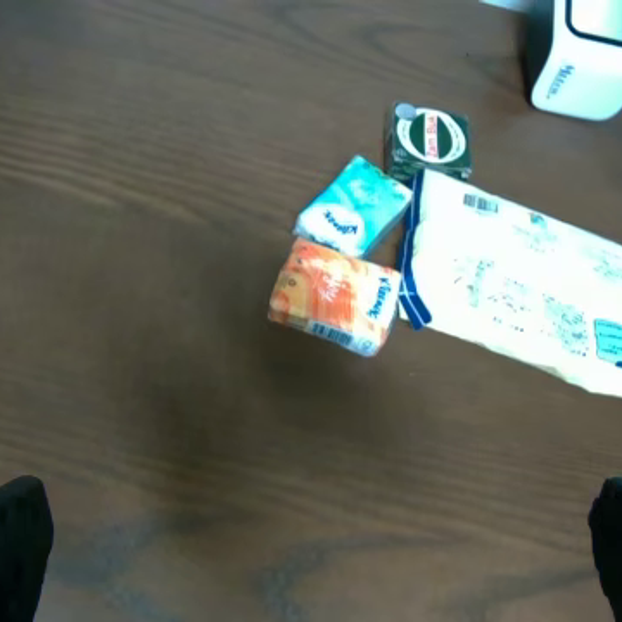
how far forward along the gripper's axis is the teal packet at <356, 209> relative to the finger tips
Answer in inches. 11.6in
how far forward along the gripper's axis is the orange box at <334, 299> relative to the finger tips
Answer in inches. 9.5in
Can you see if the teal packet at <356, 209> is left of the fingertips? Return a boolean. false
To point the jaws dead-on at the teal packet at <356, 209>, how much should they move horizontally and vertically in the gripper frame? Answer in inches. right: 1.0in; down: 1.3in
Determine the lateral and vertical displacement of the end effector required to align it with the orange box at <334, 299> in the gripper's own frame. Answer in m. right: 0.011m; down: 0.073m
